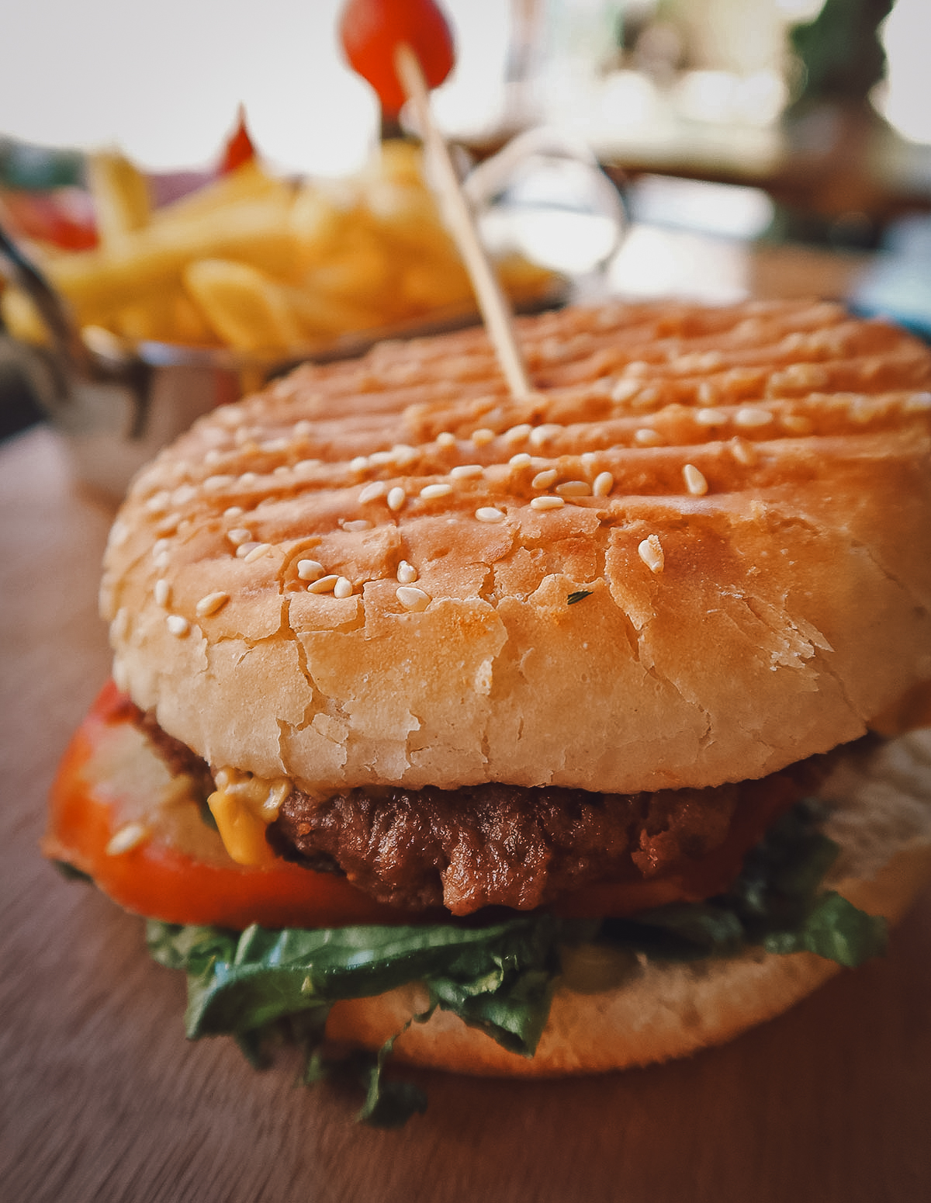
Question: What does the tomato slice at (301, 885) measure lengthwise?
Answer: 0.09 metres

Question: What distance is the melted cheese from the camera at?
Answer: 0.13 metres

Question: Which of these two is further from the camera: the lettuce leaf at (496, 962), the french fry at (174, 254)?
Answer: The french fry

